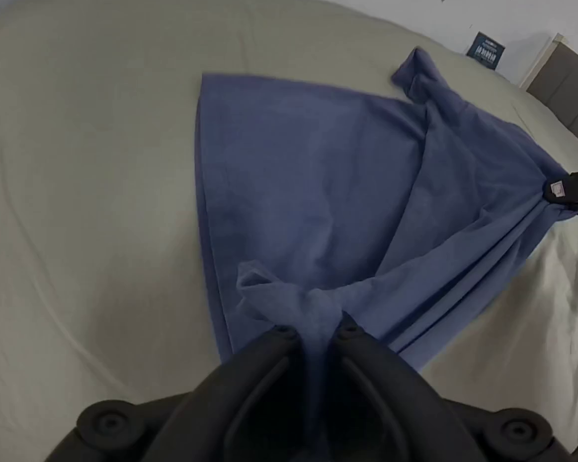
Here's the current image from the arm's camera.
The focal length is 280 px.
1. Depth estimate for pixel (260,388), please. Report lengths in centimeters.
About 7.2 cm
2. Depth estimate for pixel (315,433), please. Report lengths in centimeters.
About 8.9 cm
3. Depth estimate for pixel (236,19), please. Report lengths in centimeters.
About 40.9 cm
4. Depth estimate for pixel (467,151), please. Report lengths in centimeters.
About 27.2 cm
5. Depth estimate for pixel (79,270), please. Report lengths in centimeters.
About 15.1 cm
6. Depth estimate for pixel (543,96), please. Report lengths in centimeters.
About 75.1 cm
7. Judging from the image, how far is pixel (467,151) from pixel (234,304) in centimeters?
About 29.4 cm
